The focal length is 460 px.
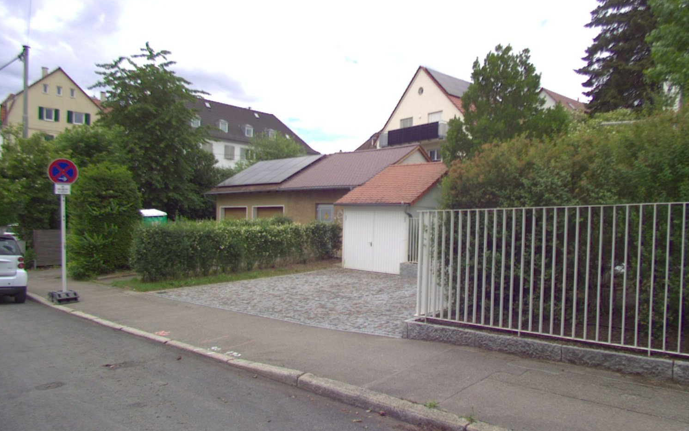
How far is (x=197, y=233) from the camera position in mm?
13939

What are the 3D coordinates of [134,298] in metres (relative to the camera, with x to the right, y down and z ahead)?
(-4.79, 1.86, 10.77)

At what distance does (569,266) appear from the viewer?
532 cm

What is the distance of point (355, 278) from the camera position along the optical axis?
13978mm

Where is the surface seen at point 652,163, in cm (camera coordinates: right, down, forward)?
(309, -51, 451)

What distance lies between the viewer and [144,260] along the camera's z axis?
12874 millimetres

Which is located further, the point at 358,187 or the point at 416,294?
the point at 358,187

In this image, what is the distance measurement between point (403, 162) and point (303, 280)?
8.39 metres

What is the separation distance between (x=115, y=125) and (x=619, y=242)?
99.7 ft

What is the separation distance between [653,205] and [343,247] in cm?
1311

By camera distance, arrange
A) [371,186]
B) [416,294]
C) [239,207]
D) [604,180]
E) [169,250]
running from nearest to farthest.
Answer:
1. [604,180]
2. [416,294]
3. [169,250]
4. [371,186]
5. [239,207]

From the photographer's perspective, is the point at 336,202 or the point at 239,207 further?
the point at 239,207

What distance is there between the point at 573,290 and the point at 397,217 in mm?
10291

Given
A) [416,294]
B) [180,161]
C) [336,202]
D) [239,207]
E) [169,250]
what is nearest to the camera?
[416,294]

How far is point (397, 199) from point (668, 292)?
11.2 m

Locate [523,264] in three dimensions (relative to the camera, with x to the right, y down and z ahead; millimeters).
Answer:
(2148, 575, 5447)

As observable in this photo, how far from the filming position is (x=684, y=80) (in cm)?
444

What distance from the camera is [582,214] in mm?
4959

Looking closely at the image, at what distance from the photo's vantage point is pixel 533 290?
5409 millimetres

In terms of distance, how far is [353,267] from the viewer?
55.3 ft

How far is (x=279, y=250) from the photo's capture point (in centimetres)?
1652

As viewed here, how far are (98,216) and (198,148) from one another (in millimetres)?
17969

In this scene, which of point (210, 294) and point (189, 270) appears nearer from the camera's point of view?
point (210, 294)
